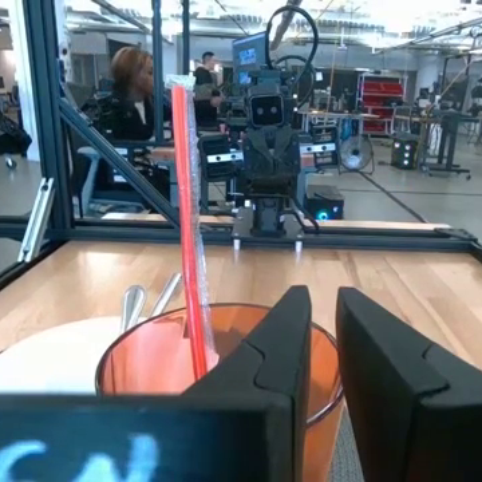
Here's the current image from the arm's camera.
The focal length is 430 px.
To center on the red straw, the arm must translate left.
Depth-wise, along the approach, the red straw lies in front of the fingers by 4.7 in.
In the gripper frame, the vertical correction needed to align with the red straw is 1.9 in up.
